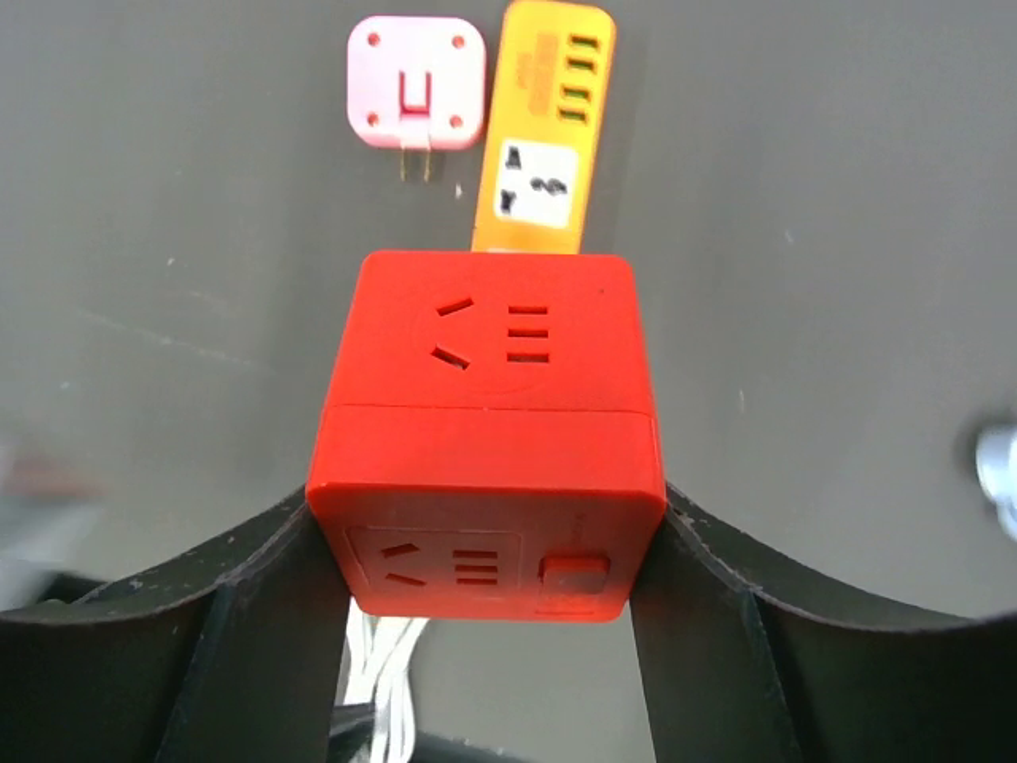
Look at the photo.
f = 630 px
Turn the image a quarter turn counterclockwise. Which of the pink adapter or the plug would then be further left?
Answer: The pink adapter
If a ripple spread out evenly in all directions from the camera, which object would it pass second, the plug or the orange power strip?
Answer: The orange power strip
